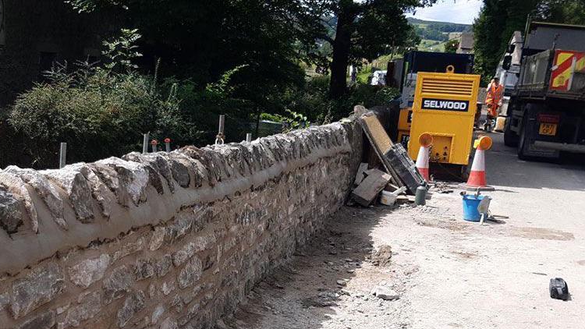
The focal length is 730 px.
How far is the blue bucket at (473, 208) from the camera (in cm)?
1025.8
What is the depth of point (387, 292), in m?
6.75
